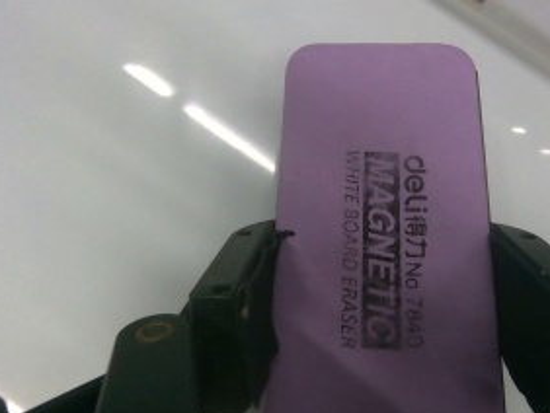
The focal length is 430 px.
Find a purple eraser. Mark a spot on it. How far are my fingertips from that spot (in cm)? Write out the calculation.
Where the fingertips would meet: pixel (372, 258), depth ≈ 11.2 cm
Purple eraser: pixel (383, 394), depth ≈ 8.0 cm
Ahead = object depth - fingertip depth = 8.0 - 11.2 = -3.2 cm
Right of the fingertips ≈ 0.0 cm
Down from the fingertips ≈ 2.4 cm
Straight-line distance = √(ahead² + right² + down²) = √((-3.2)² + 0.0² + 2.4²) = 4.0 cm
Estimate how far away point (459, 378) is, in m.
0.080
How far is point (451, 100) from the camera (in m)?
0.093
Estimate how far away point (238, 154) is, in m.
0.132
